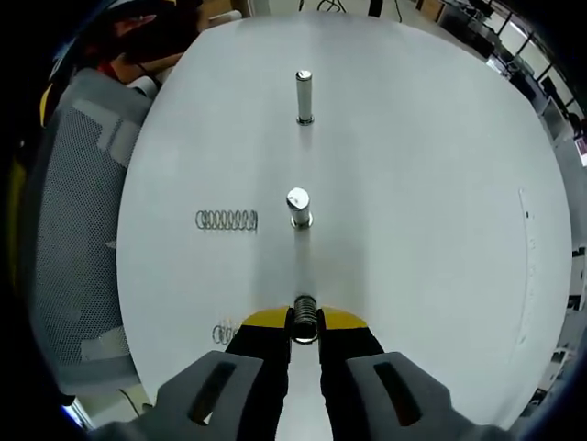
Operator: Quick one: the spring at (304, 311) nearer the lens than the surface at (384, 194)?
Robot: yes
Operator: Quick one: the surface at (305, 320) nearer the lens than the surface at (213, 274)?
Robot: yes
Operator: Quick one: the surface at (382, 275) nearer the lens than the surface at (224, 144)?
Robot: yes
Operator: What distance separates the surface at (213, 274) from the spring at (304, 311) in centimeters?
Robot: 8.5 cm
